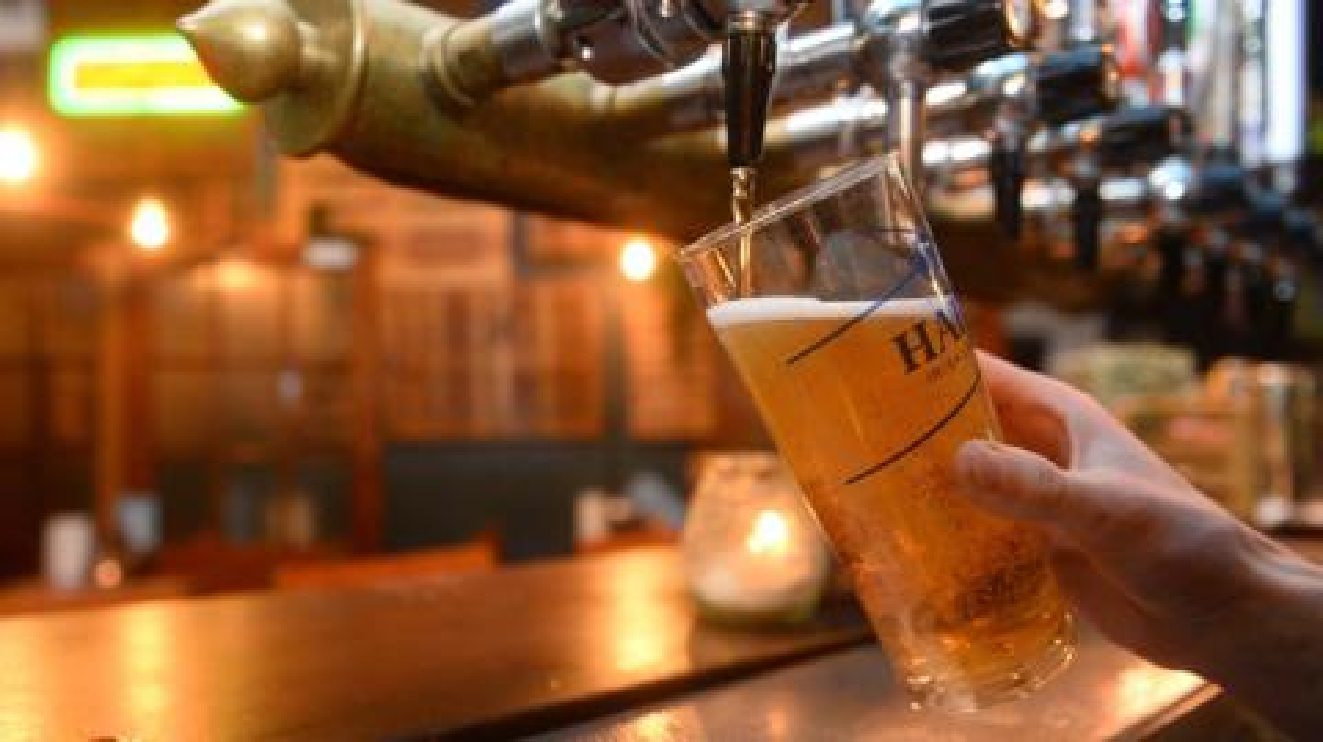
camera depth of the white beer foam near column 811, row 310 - 525 millimetres
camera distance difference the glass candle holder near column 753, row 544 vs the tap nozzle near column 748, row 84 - 248 millimetres
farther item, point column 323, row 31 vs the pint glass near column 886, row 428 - point column 323, row 31
